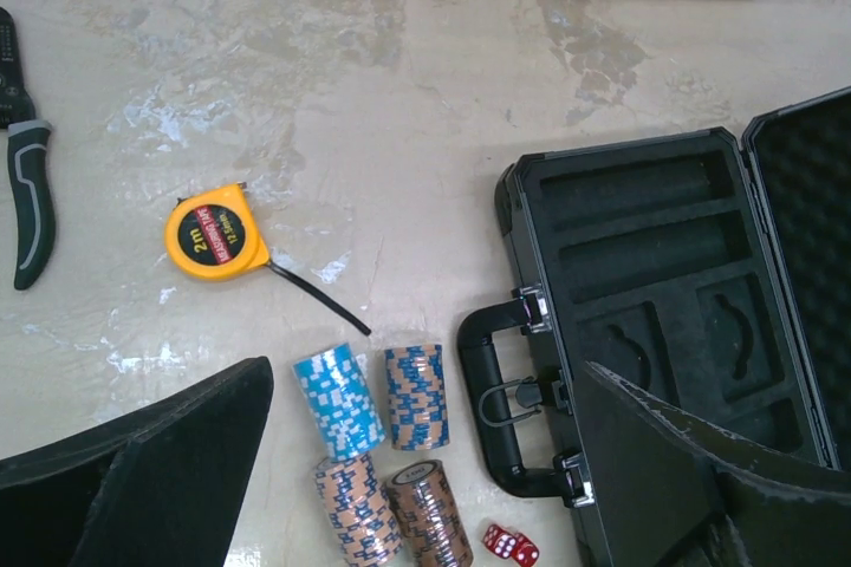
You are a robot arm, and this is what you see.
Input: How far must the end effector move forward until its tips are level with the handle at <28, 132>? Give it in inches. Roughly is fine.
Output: About 8 inches.
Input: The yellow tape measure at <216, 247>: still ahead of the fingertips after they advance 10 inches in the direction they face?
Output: No.
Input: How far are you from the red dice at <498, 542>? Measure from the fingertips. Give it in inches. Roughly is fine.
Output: About 10 inches.
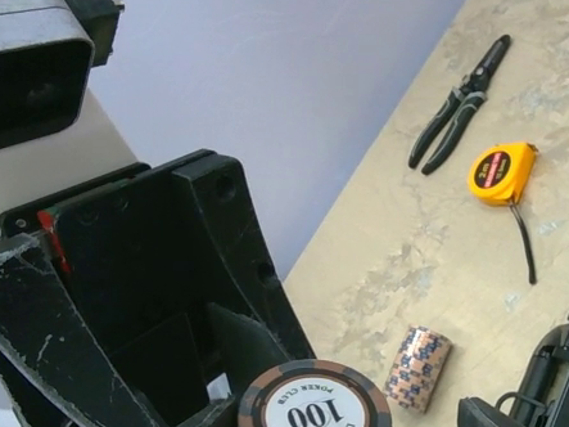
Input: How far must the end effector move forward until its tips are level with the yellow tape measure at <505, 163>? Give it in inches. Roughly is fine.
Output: About 14 inches.
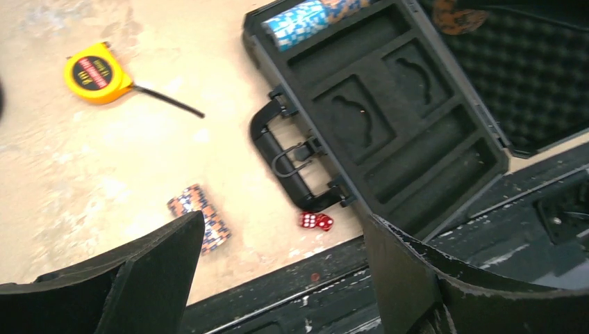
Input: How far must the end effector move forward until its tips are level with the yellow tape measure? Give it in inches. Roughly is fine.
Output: About 8 inches.
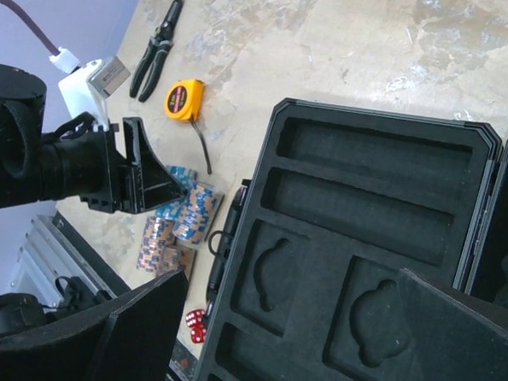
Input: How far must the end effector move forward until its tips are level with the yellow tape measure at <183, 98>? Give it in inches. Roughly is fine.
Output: About 15 inches.
